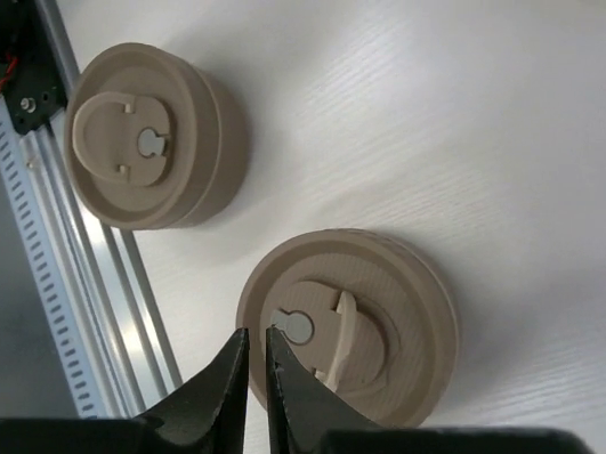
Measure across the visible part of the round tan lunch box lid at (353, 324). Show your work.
Physical span ≈ 11.8 cm
Endpoints: (238, 305), (459, 343)
Apparent span = √((459 - 238)² + (343 - 305)²) = 224 px
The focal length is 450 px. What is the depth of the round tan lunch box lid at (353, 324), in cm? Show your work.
Depth = focal length · physical span / apparent span = 450 · 11.8 / 224 = 23.7 cm
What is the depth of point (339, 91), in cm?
27.9
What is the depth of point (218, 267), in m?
0.337
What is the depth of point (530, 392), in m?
0.242
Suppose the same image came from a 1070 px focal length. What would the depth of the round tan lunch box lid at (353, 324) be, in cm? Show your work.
Depth = focal length · physical span / apparent span = 1070 · 11.8 / 224 = 56.4 cm
